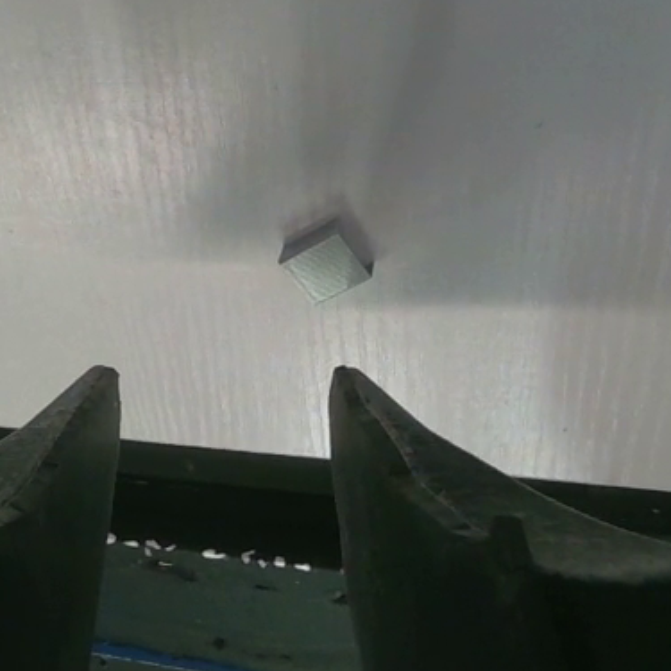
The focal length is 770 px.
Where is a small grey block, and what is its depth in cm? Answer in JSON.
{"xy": [328, 267], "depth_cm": 15.7}
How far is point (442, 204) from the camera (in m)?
0.146
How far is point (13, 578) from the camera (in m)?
0.074
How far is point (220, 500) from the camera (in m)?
0.214
